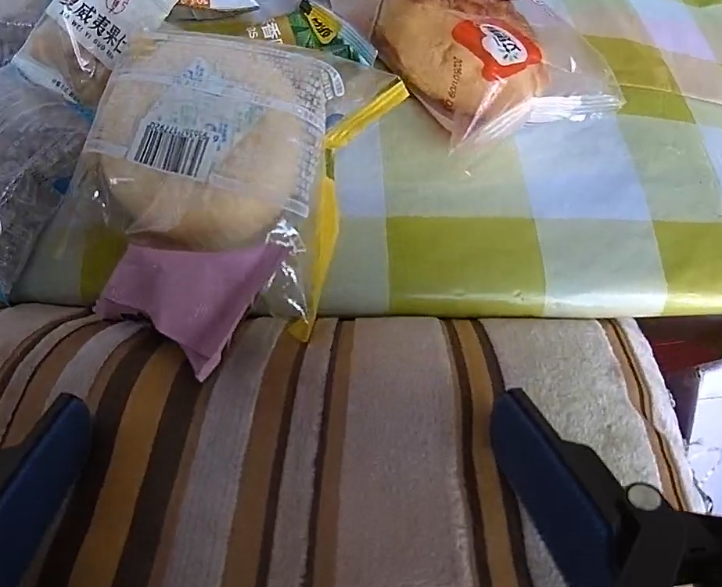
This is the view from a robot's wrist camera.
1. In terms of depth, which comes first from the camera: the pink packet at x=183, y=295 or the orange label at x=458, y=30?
the pink packet
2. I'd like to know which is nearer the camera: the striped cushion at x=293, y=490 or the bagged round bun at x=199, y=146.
the striped cushion
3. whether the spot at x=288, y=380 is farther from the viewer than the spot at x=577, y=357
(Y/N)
N
